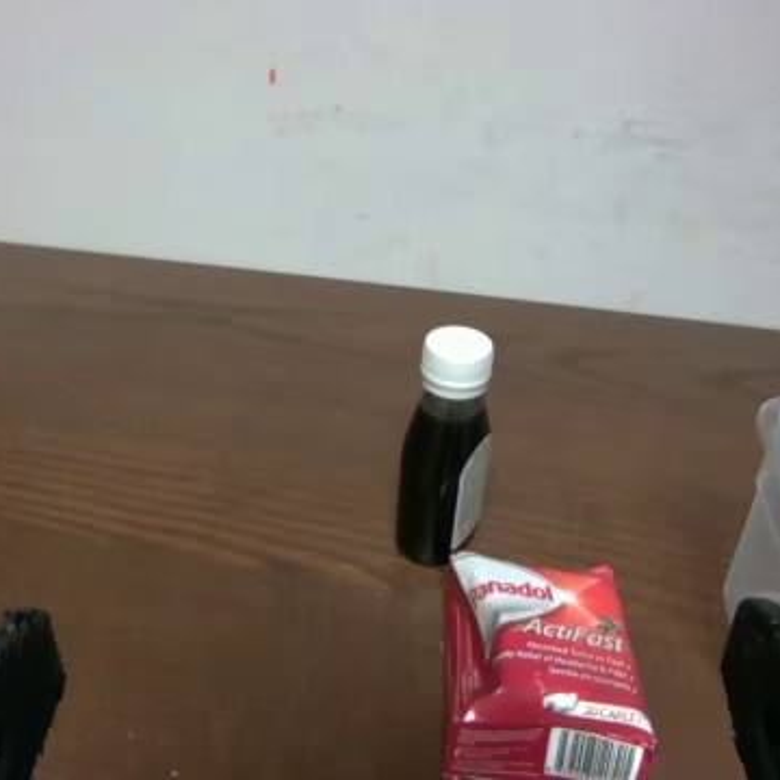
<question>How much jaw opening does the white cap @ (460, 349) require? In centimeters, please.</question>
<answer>2.8 cm</answer>
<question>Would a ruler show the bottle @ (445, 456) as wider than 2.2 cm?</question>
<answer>yes</answer>
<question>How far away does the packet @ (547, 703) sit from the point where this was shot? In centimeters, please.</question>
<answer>23.7 cm</answer>
